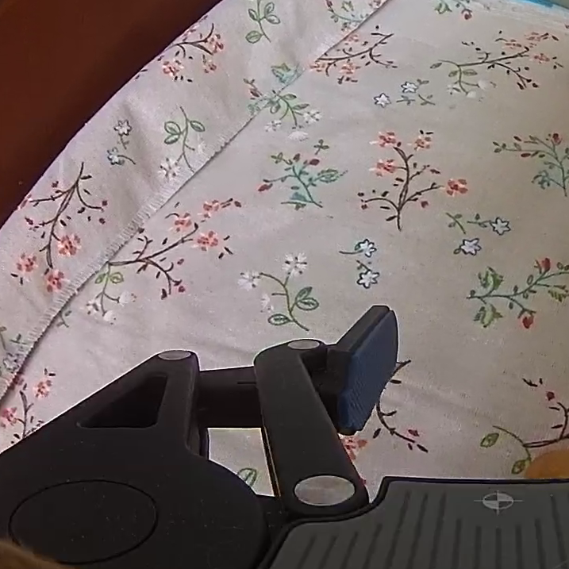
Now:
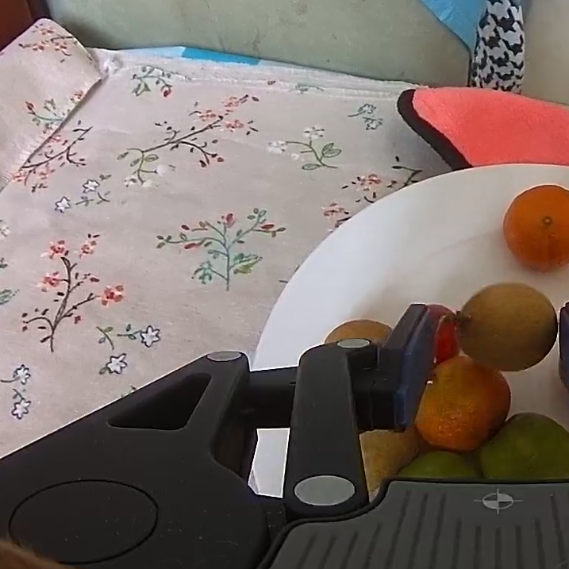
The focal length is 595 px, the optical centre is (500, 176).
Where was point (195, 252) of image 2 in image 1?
[532, 161]
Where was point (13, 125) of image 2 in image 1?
[313, 18]
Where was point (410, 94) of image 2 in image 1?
out of view
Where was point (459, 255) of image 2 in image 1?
out of view
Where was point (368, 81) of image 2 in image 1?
out of view
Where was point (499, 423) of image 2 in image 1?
out of view
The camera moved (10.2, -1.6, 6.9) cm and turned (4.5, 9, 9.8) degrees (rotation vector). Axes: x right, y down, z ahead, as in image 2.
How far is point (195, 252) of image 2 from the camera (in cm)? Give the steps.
Match in image 1: (532, 161)
Lens distortion: too large to triangulate
Depth by eye ≈ 23.3 cm
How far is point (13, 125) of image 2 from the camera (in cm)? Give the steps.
Match in image 1: (313, 18)
Lens distortion: too large to triangulate
Depth by eye ≈ 25.6 cm
